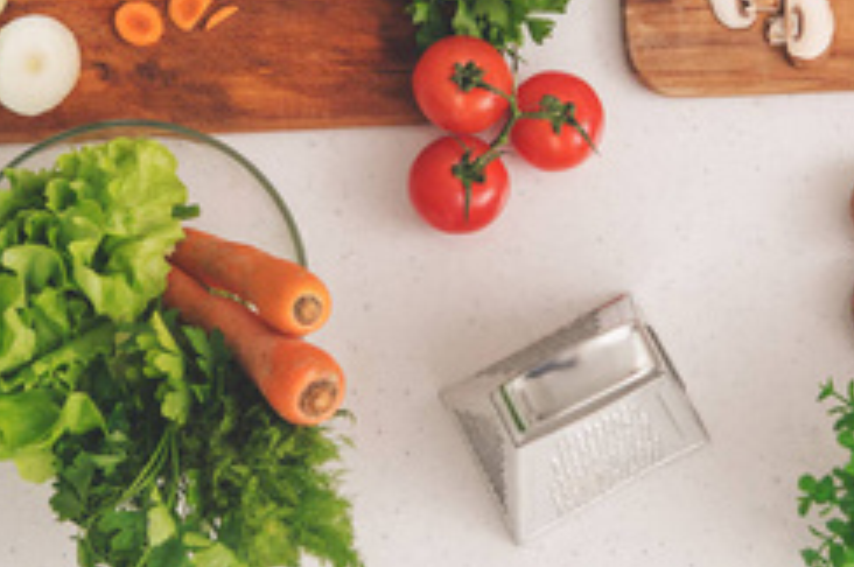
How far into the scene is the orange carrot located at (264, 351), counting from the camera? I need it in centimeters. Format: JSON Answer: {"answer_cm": 90.3}
